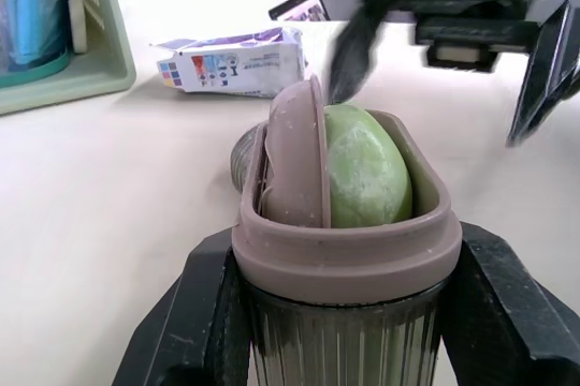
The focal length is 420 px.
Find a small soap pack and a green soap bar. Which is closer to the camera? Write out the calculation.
Small soap pack: pixel (259, 63), depth ≈ 34.0 cm
Green soap bar: pixel (372, 194), depth ≈ 7.1 cm
Compare the depths: 7.1 < 34.0
Closer: green soap bar
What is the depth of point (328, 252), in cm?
6.3
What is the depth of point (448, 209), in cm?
6.8
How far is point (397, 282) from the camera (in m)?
0.064
